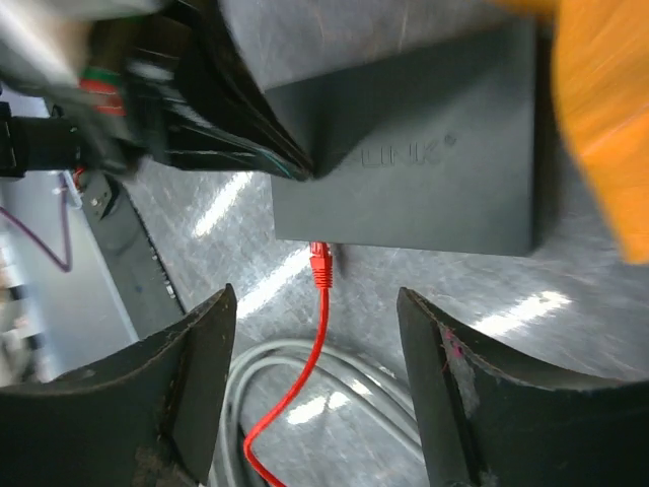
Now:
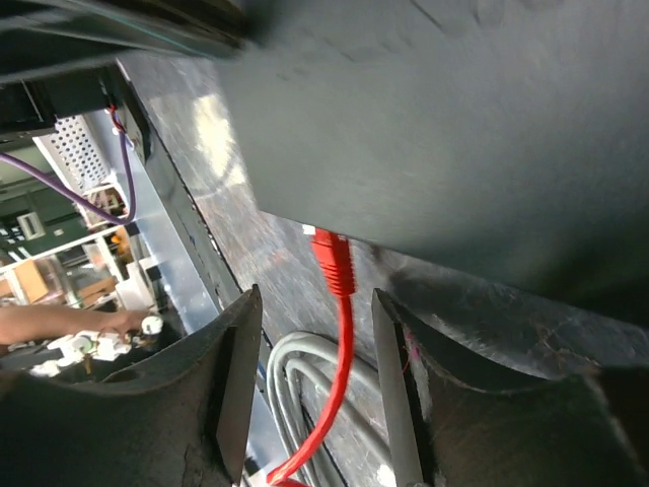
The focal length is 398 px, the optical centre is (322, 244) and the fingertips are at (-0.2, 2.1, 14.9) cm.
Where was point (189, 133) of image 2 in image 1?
[180, 196]
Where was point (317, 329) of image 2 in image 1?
[280, 336]
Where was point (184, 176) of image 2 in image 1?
[153, 231]
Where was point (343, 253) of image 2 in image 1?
[328, 262]
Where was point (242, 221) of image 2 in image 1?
[221, 263]
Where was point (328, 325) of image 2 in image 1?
[291, 329]
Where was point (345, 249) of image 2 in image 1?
[330, 260]
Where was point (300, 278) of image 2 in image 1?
[273, 298]
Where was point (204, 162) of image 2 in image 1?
[190, 219]
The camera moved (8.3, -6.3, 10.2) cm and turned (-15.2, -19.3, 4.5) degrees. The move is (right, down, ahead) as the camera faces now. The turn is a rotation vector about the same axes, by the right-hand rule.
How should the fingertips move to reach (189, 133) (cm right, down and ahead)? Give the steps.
In image 1: (180, 196)
Lens distortion: small
With the camera's turn undone = (180, 196) rotated by (15.2, 19.3, -4.5) degrees = (308, 95)
Parallax in x = 308 − 189 = 119 px
Pixels from centre = 308 − 322 = -14 px
Depth = (focal length × move right − pixels from centre × move ahead) ÷ parallax = (398 × 8.3 − (-14) × 10.2) ÷ 119 = (3303.4 − (-142.8)) ÷ 119 = 3446.2 ÷ 119 = 29.0 cm
Right of the camera = (x − centre x) × depth ÷ focal length = (189 − 322) × 29.0 ÷ 398 = -9.7 cm
Down from the camera = (y − centre y) × depth ÷ focal length = (133 − 244) × 29.0 ÷ 398 = -8.1 cm
Offset = (right, down, depth) − fingertips = (-9.7, -8.1, 29.0) − (-0.2, 2.1, 14.9) = (-9.5, -10.2, 14.1) cm
Between the fingers? no
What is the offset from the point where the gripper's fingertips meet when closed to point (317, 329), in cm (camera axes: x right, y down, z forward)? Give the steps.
In image 1: (280, 336)
Lens distortion: small
With the camera's turn undone = (280, 336) rotated by (15.2, 19.3, -4.5) degrees = (419, 226)
Parallax in y = 226 − 329 = -103 px
Pixels from centre = 226 − 244 = -18 px
Depth = (focal length × move down − pixels from centre × move ahead) ÷ parallax = (398 × (-6.3) − (-18) × 10.2) ÷ (-103) = (-2507.4 − (-183.6)) ÷ (-103) = -2323.8 ÷ (-103) = 22.6 cm
Right of the camera = (x − centre x) × depth ÷ focal length = (317 − 322) × 22.6 ÷ 398 = -0.3 cm
Down from the camera = (y − centre y) × depth ÷ focal length = (329 − 244) × 22.6 ÷ 398 = 4.8 cm
Offset = (right, down, depth) − fingertips = (-0.3, 4.8, 22.6) − (-0.2, 2.1, 14.9) = (-0.1, 2.7, 7.7) cm
Between the fingers? no
